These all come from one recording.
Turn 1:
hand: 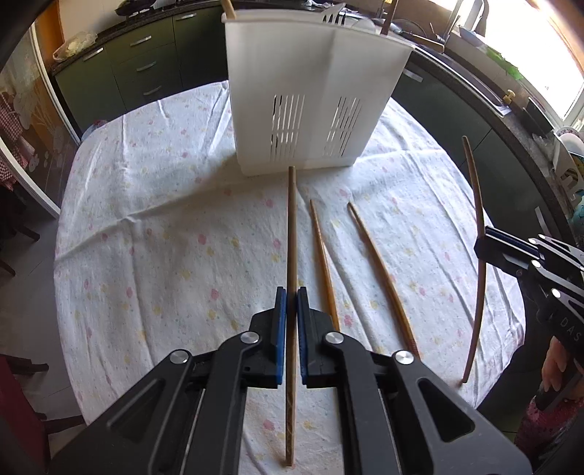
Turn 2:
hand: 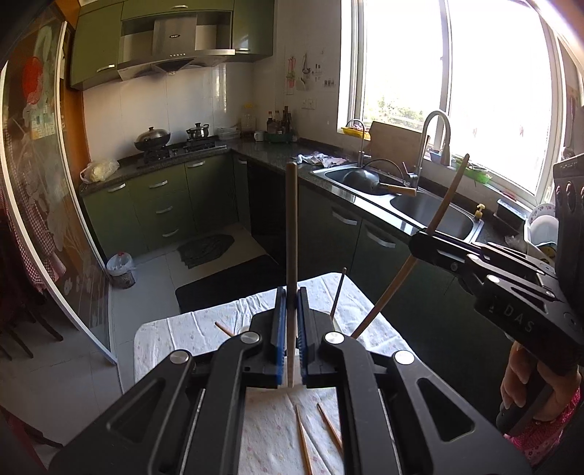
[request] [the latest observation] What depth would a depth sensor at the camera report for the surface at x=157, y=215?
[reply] Its depth is about 1569mm.
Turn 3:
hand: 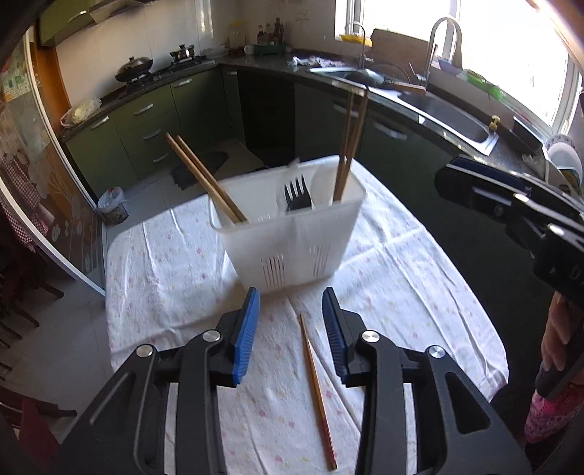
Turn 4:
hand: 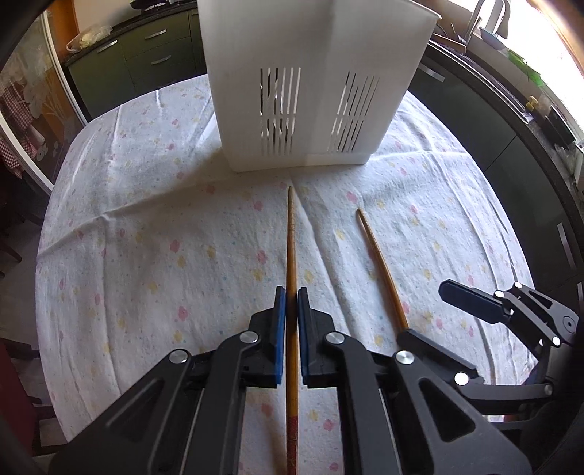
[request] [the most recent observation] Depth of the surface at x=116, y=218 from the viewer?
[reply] Roughly 159mm.
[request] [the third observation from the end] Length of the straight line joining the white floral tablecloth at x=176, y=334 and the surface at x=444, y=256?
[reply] My estimate is 532mm.
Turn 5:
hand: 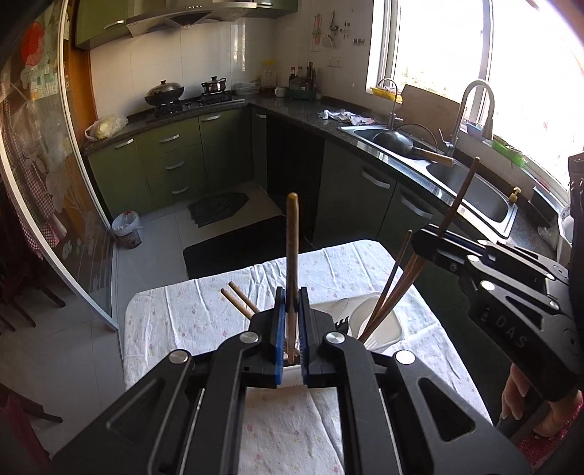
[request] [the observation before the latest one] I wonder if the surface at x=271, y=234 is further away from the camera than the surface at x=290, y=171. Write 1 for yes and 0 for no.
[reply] 0
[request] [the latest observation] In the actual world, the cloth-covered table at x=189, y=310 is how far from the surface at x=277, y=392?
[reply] About 215mm, straight-line.
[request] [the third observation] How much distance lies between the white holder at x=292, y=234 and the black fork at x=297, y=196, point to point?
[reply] Best guess: 44mm.
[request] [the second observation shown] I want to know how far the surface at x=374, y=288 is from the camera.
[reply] The depth is 872mm.
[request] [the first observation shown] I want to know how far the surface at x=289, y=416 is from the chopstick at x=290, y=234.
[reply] About 118mm apart.
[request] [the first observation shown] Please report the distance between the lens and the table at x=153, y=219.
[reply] Its depth is about 194mm.
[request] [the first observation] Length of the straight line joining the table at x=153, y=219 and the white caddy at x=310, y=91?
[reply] Somewhere around 184mm.
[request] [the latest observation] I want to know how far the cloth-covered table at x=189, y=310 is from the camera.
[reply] The depth is 374mm.
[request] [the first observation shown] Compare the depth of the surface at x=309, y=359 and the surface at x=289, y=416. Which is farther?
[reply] That's the surface at x=289, y=416.
